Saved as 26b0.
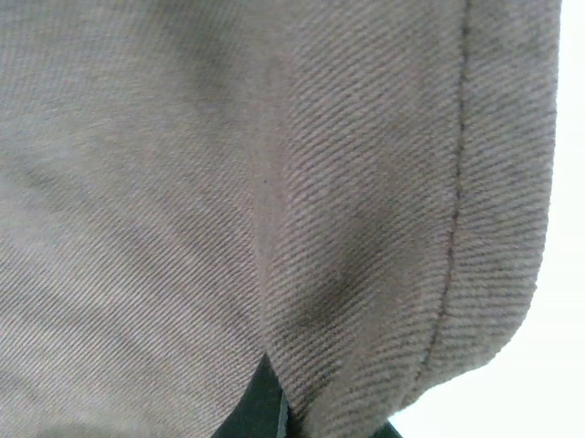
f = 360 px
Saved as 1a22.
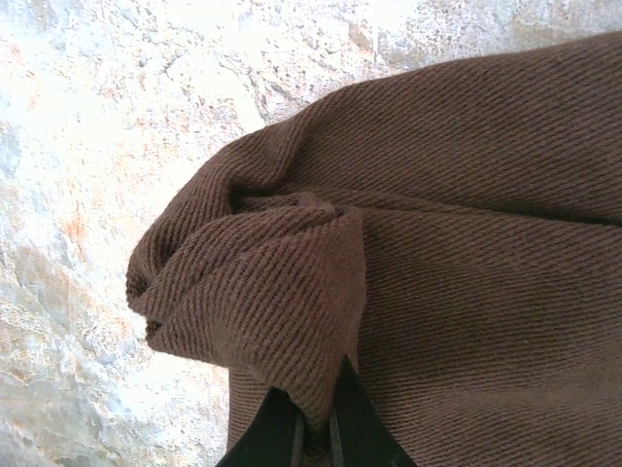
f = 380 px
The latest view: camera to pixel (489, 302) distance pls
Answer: 10.8 cm
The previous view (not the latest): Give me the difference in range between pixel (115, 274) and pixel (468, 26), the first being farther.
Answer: 4.0 cm
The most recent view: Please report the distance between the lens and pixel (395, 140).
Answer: 10.4 cm
